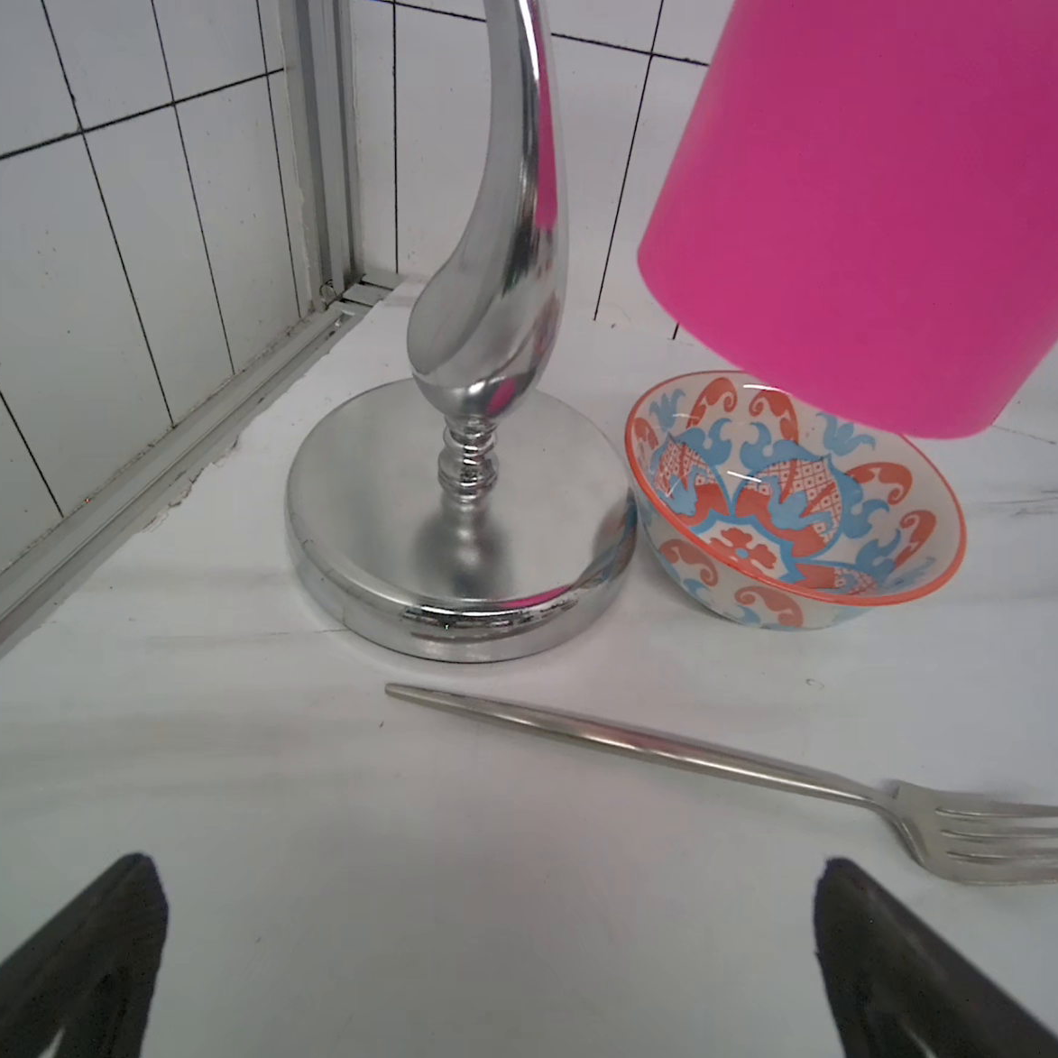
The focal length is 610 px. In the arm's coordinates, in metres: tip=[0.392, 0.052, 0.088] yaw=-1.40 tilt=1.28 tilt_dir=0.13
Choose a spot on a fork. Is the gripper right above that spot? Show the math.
Fork: at (817, 787)
Where the gripper would land: (455, 1006)
Error right in the image ≈ 0.113 m
Error up in the image ≈ 0.055 m
Image right, in the arm's axes = (cos(yaw), sin(yaw)) = (cos(-1.40), sin(-1.40)) = (0.170, -0.985)
Image up, in the arm's axes = (-sin(yaw), cos(yaw)) = (0.985, 0.170)
Move = error right × image right + error up × image up = 0.113 × (0.170, -0.985) + 0.055 × (0.985, 0.170) = (0.073, -0.102) m
Goal = tip + move = (0.392, 0.052) + (0.073, -0.102) = (0.465, -0.050) m
Length of the move = √(0.073² + (-0.102)²) = 0.125 m
Lined up (within 0.02 m)? 0.125 ≥ 0.02, so no
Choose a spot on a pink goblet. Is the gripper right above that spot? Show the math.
Pink goblet: at (958, 188)
Where the gripper would land: (455, 1006)
Error right in the image ≈ 0.065 m
Error up in the image ≈ 0.072 m
Image right, in the arm's axes = (cos(yaw), sin(yaw)) = (cos(-1.40), sin(-1.40)) = (0.170, -0.985)
Image up, in the arm's axes = (-sin(yaw), cos(yaw)) = (0.985, 0.170)
Move = error right × image right + error up × image up = 0.065 × (0.170, -0.985) + 0.072 × (0.985, 0.170) = (0.082, -0.052) m
Goal = tip + move = (0.392, 0.052) + (0.082, -0.052) = (0.474, 0.000) m
Length of the move = √(0.082² + (-0.052)²) = 0.097 m
Lined up (within 0.02 m)? 0.097 ≥ 0.02, so no
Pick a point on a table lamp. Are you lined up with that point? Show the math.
Table lamp: at (459, 533)
Where the gripper would land: (455, 1006)
Error right in the image ≈ -0.005 m
Error up in the image ≈ 0.136 m
Image right, in the arm's axes = (cos(yaw), sin(yaw)) = (cos(-1.40), sin(-1.40)) = (0.170, -0.985)
Image up, in the arm's axes = (-sin(yaw), cos(yaw)) = (0.985, 0.170)
Move = error right × image right + error up × image up = -0.005 × (0.170, -0.985) + 0.136 × (0.985, 0.170) = (0.133, 0.028) m
Goal = tip + move = (0.392, 0.052) + (0.133, 0.028) = (0.525, 0.080) m
Length of the move = √(0.133² + 0.028²) = 0.136 m
Lined up (within 0.02 m)? 0.136 ≥ 0.02, so no
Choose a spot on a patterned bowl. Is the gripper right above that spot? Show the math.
Patterned bowl: at (797, 526)
Where the gripper would land: (455, 1006)
Error right in the image ≈ 0.144 m
Error up in the image ≈ 0.164 m
Image right, in the arm's axes = (cos(yaw), sin(yaw)) = (cos(-1.40), sin(-1.40)) = (0.170, -0.985)
Image up, in the arm's axes = (-sin(yaw), cos(yaw)) = (0.985, 0.170)
Move = error right × image right + error up × image up = 0.144 × (0.170, -0.985) + 0.164 × (0.985, 0.170) = (0.186, -0.114) m
Goal = tip + move = (0.392, 0.052) + (0.186, -0.114) = (0.578, -0.062) m
Length of the move = √(0.186² + (-0.114)²) = 0.218 m
Lined up (within 0.02 m)? 0.218 ≥ 0.02, so no
